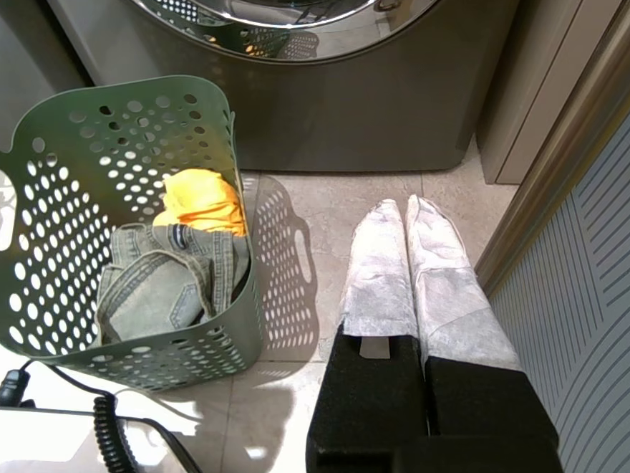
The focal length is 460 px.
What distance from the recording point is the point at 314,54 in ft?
2.227

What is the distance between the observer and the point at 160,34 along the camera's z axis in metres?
0.693

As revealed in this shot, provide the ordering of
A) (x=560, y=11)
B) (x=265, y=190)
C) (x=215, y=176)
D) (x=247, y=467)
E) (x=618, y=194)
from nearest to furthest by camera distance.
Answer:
1. (x=618, y=194)
2. (x=560, y=11)
3. (x=247, y=467)
4. (x=215, y=176)
5. (x=265, y=190)

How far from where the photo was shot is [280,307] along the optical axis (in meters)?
0.819

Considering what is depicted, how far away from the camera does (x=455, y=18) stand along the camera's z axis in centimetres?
62.5

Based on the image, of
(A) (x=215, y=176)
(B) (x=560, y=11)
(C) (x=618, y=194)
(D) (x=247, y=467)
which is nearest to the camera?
(C) (x=618, y=194)

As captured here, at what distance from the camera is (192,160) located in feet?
2.619

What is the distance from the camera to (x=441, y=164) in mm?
905

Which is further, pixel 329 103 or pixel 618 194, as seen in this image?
pixel 329 103

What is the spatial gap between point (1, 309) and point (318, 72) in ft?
1.681

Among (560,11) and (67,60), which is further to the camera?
(67,60)

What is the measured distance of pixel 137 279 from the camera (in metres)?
0.698

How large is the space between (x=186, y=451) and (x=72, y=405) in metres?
0.195

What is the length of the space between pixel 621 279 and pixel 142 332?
60.2cm

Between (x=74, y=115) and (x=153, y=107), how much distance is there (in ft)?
0.345

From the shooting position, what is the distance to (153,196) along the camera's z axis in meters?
0.836

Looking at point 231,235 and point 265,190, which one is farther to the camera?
point 265,190

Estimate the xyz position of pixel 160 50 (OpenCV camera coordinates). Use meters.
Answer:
(-0.233, -0.282, 0.722)

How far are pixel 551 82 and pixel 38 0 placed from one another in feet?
2.593

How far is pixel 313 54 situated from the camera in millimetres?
679

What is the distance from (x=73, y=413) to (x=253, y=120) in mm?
539

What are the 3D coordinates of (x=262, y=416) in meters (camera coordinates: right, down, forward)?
(-0.079, 0.277, 0.725)

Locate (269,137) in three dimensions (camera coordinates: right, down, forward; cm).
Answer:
(-8.1, -18.2, 85.7)
